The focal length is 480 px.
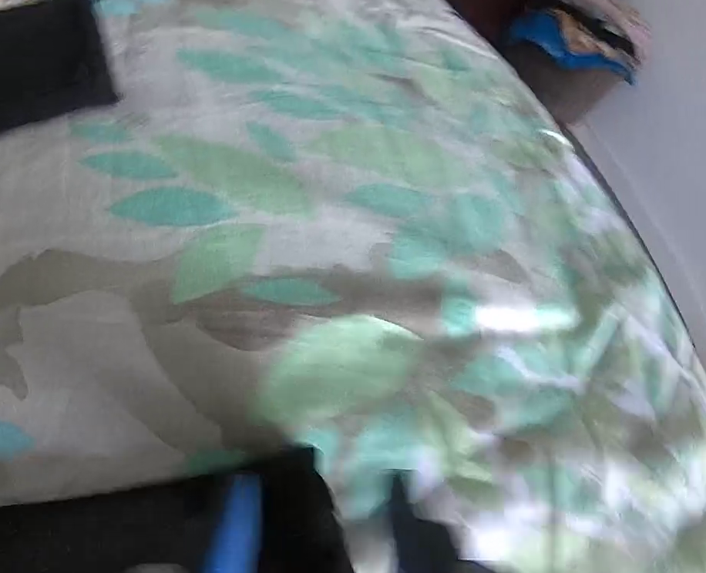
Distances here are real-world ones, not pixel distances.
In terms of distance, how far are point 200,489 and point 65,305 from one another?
7.5 centimetres

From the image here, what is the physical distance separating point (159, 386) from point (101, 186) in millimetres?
87

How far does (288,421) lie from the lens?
0.457 ft

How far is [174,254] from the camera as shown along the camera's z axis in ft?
0.517

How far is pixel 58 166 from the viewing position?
163mm

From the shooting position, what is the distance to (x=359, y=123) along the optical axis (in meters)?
0.238

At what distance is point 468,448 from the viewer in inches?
6.14

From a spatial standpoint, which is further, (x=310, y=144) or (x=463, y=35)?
(x=463, y=35)

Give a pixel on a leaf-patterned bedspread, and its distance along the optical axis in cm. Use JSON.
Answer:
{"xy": [307, 204], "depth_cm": 19.3}

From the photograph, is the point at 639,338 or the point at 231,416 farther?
the point at 639,338

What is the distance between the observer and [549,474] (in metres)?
0.161

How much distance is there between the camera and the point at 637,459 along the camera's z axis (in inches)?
7.15

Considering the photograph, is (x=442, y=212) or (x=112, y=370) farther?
(x=442, y=212)

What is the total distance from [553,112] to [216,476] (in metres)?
1.635

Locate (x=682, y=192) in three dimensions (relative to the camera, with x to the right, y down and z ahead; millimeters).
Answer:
(1061, -349, 1246)

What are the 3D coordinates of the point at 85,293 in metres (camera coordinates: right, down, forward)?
(-0.087, 0.000, 0.138)

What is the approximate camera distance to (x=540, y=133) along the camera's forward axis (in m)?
0.318

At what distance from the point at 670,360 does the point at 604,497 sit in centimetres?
11.6
